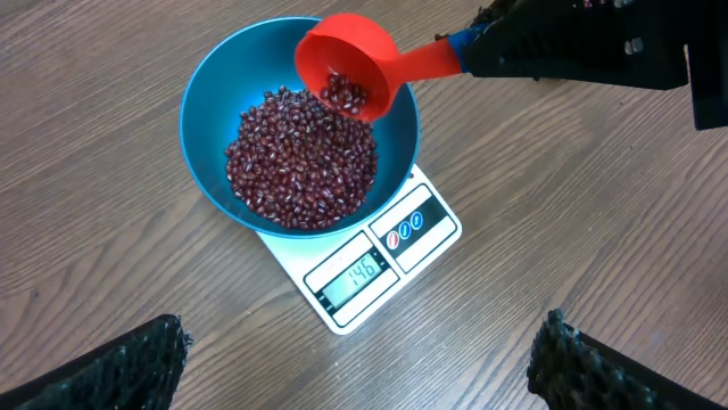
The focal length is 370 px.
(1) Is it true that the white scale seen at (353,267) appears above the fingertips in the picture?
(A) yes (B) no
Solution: A
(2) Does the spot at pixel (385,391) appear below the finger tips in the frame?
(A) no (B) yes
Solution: B
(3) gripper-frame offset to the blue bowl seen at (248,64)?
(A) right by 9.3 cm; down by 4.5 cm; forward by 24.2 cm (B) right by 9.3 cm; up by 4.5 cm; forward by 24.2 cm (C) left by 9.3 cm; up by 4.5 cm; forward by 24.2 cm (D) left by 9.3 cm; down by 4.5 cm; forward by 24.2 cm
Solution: C
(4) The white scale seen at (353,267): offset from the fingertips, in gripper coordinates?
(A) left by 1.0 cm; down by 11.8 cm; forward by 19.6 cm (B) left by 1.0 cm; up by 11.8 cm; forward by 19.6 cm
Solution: A
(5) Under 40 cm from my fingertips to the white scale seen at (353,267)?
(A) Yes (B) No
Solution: A
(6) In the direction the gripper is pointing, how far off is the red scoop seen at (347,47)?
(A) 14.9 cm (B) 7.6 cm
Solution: A
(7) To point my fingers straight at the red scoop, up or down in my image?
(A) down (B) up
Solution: B
